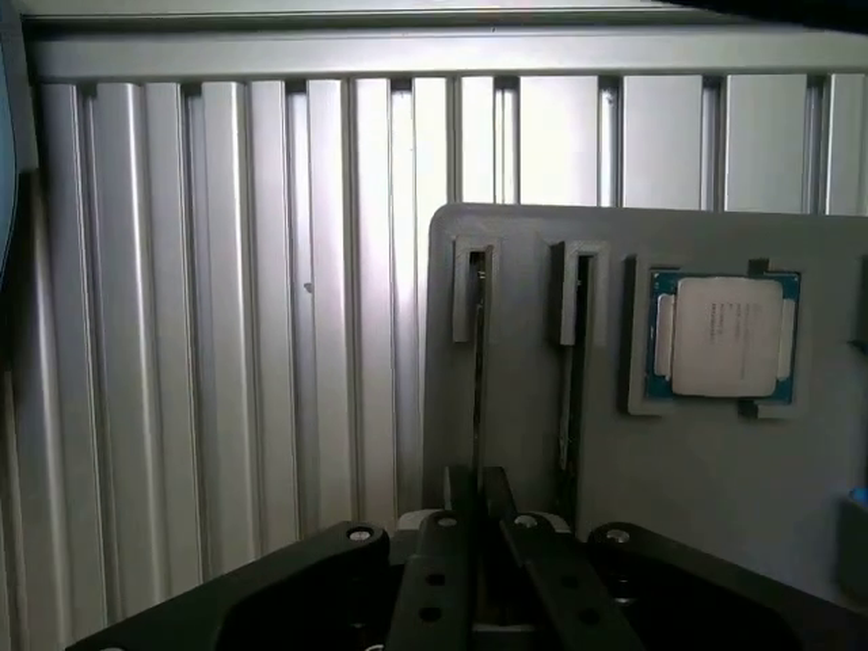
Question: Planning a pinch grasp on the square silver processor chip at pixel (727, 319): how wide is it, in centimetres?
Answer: 3.9cm

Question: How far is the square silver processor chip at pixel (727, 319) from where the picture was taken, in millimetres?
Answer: 186mm

